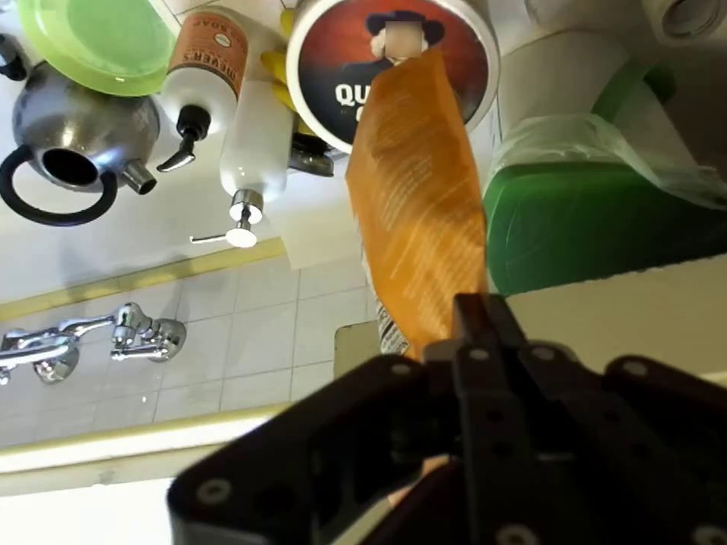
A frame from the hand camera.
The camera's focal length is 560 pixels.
- Can you tell if the spot at pixel <122, 477> is more than 65 in away from the camera?
(1) Yes
(2) No
- (2) No
- Given the spot at pixel <549, 99> and the spot at pixel <724, 142>, return the one farther from the camera.
(1) the spot at pixel <549, 99>
(2) the spot at pixel <724, 142>
- (2) the spot at pixel <724, 142>
- Distance of the spot at pixel <549, 99> relative to the spot at pixel <724, 142>?
(1) 22.7 in
(2) 13.1 in
- (2) 13.1 in
- I'm trying to tell which is farther from the camera, the spot at pixel <26, 247> or the spot at pixel <227, 147>.
(1) the spot at pixel <26, 247>
(2) the spot at pixel <227, 147>
- (1) the spot at pixel <26, 247>
- Compare the depth of the spot at pixel <633, 221> and the spot at pixel <54, 375>; which is closer to the camera?
(1) the spot at pixel <54, 375>
(2) the spot at pixel <633, 221>
- (2) the spot at pixel <633, 221>
- Find the real distance, not the image one, between the spot at pixel <633, 221> and the spot at pixel <26, 247>.
(1) 63.3 in
(2) 40.3 in
- (2) 40.3 in
